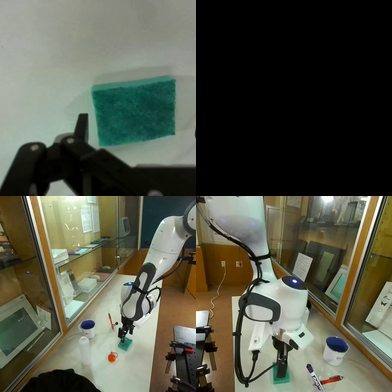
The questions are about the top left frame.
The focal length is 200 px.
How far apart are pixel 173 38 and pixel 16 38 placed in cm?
15.0

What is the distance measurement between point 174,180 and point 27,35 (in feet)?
0.557

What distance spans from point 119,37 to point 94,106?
71 mm

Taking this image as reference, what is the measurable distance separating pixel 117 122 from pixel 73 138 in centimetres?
8.7

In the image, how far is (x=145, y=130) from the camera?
200 millimetres

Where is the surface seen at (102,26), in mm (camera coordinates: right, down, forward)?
(4, -67, 188)

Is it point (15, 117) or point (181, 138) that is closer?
point (15, 117)

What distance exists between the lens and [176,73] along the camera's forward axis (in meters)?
0.208

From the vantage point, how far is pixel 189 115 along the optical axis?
0.224 m

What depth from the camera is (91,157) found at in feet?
0.301

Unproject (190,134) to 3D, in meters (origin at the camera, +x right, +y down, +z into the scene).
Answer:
(0.109, 0.043, 0.231)

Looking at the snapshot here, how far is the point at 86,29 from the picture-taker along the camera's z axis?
18.9 cm

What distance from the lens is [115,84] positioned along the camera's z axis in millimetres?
202

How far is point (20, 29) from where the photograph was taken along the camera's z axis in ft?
0.608

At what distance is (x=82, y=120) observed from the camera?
0.142 m

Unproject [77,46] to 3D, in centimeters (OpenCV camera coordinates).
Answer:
(-1.9, -4.9, 19.3)

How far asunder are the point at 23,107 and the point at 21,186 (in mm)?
138

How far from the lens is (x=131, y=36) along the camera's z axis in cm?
19.3

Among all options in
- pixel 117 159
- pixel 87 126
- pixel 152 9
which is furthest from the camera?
pixel 152 9

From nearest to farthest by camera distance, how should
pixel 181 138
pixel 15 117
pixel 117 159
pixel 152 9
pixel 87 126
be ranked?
1. pixel 117 159
2. pixel 87 126
3. pixel 152 9
4. pixel 15 117
5. pixel 181 138

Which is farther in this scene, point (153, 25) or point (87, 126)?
point (153, 25)

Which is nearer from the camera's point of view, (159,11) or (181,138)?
(159,11)

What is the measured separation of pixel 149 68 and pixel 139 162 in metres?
0.114
